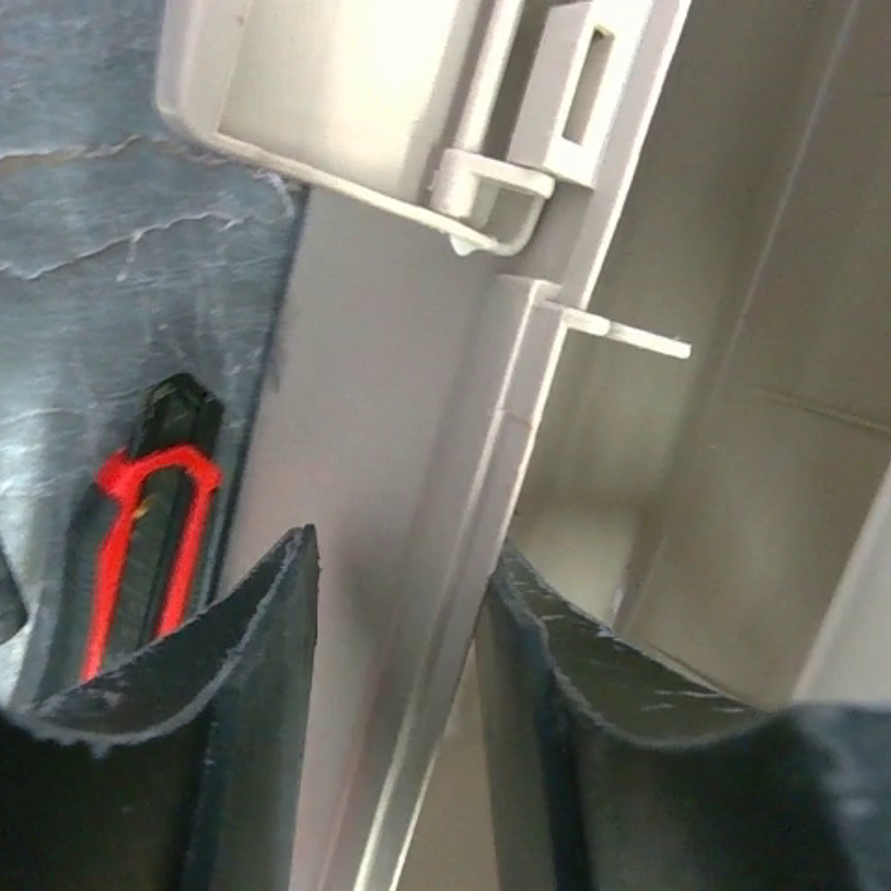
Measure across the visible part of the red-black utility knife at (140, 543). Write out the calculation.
True span ≈ 3.2 cm
Opposite edges: (70, 528), (201, 556)
Apparent span = √((201 - 70)² + (556 - 528)²) = 134 px
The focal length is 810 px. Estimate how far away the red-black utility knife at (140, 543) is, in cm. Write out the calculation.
Depth = focal length × true span / apparent span = 810 × 3.2 / 134 = 19.3 cm
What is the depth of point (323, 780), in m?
0.14
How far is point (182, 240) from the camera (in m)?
0.19
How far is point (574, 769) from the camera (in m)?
0.07
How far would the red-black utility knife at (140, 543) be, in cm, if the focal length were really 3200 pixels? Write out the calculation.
Depth = focal length × true span / apparent span = 3200 × 3.2 / 134 = 76.4 cm
